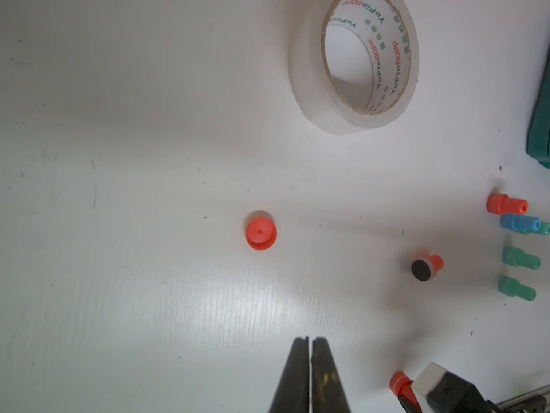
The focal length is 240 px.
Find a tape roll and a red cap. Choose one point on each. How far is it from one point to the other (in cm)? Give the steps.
Tape roll: at (354, 51), depth ≈ 22.2 cm
Red cap: at (262, 233), depth ≈ 21.0 cm
Difference across the image ≈ 17.5 cm
Depth difference = 22.2 - 21.0 = 1.2 cm
Total distance = sqrt(difference across the image^2 + depth difference^2) = sqrt(17.5^2 + 1.2^2) = 17.5 cm
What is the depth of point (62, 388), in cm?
17.2
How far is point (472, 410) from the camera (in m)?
0.197
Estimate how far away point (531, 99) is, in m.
0.338
